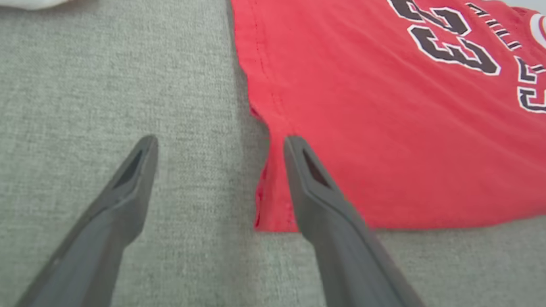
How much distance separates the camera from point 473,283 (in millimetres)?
159

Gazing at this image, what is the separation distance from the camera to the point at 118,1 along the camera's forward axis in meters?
0.140

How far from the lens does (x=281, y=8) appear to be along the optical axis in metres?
0.189

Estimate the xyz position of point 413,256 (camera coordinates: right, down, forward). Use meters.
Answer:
(0.057, 0.042, 0.150)

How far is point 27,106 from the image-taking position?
101mm

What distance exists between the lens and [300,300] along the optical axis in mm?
120

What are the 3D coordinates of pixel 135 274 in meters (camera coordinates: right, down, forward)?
(-0.043, 0.038, 0.099)

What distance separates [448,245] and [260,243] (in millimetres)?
91

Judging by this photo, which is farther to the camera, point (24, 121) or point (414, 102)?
point (414, 102)

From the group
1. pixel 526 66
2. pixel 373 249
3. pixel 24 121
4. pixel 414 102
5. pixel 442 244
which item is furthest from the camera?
pixel 526 66

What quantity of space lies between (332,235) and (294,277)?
0.173ft

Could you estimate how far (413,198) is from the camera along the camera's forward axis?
0.159m

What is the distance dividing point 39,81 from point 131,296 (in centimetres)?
8.4

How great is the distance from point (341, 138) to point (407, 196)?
0.125ft

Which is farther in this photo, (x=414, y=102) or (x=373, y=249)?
(x=414, y=102)

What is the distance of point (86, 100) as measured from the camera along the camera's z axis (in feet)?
0.367

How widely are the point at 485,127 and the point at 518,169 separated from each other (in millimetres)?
28

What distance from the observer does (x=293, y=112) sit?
15.0 centimetres

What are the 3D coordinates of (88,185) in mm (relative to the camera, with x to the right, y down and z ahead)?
(-62, 11, 102)

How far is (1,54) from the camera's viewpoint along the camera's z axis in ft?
0.342

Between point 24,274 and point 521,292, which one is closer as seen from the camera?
point 24,274

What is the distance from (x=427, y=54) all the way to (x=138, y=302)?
227mm

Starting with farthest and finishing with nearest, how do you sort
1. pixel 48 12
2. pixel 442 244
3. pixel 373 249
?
pixel 442 244, pixel 48 12, pixel 373 249
